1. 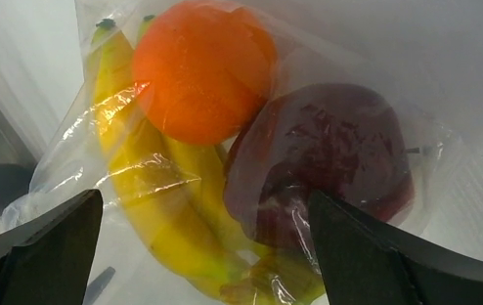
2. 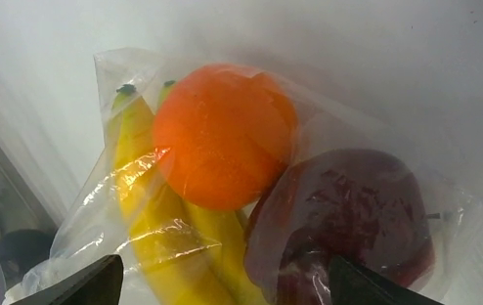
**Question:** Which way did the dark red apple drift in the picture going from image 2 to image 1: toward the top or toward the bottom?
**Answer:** Toward the top.

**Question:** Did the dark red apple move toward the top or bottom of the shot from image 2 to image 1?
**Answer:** Top.

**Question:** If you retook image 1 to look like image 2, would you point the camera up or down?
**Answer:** Up.

